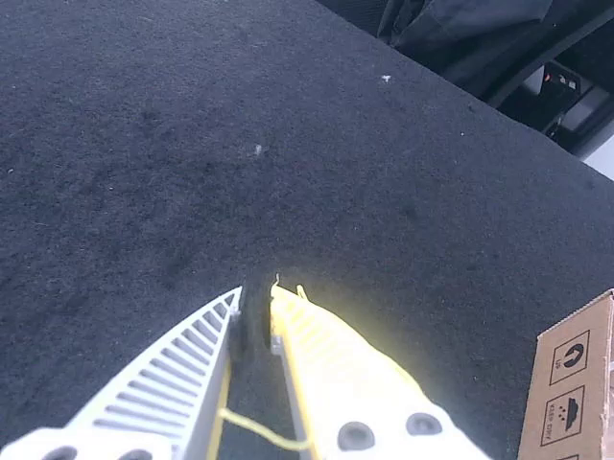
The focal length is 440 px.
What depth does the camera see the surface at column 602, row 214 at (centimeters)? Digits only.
32.3
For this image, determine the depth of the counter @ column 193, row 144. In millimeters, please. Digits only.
247
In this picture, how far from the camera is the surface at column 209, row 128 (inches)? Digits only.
10.2
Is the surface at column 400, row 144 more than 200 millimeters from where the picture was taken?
yes
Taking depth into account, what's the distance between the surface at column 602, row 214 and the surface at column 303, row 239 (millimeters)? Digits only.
242
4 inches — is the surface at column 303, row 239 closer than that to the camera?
no
